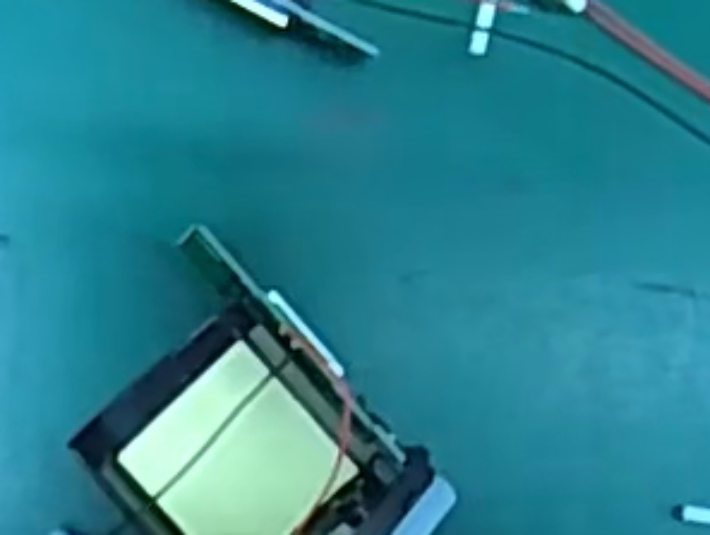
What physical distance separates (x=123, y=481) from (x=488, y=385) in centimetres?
5.7

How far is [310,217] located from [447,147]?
0.077 ft

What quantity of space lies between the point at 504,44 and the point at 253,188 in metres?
0.044

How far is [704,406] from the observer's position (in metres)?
0.225

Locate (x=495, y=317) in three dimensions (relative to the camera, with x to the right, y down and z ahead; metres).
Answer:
(0.021, 0.008, 0.221)

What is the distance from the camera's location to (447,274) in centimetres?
22.0

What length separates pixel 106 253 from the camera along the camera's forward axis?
0.683ft

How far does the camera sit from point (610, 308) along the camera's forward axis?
224mm

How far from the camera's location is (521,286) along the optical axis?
0.222m

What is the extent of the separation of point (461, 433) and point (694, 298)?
0.134 feet

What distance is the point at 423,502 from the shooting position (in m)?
0.202

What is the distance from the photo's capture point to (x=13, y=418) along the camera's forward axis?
0.664ft

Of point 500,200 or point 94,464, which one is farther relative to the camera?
point 500,200

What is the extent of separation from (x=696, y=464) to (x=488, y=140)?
0.058 metres

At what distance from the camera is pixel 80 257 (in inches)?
8.15

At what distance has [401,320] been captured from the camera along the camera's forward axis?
0.715ft

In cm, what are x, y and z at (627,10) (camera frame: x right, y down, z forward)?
(4.1, -3.9, 22.5)

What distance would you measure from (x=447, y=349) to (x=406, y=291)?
1.1 cm

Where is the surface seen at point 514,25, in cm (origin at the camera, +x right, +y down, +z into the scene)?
(2.4, -3.6, 21.9)
